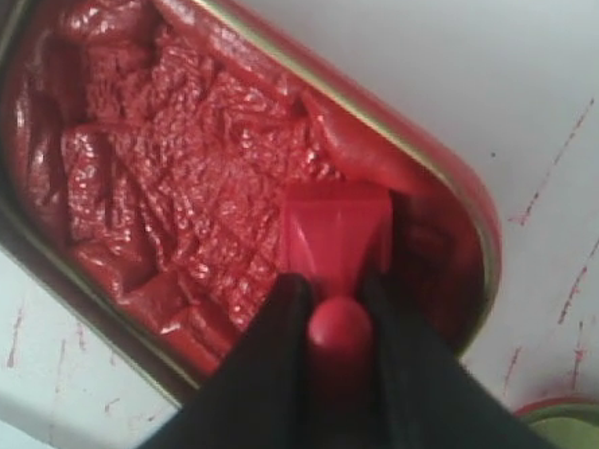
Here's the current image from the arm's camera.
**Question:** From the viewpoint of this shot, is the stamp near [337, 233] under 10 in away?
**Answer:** Yes.

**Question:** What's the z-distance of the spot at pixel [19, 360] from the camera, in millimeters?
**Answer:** 204

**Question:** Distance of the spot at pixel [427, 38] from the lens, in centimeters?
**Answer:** 17.5

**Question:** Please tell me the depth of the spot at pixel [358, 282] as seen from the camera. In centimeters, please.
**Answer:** 11.3

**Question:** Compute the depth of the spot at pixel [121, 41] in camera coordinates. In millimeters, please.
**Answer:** 142

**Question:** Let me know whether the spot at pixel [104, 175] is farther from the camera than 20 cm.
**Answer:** No.

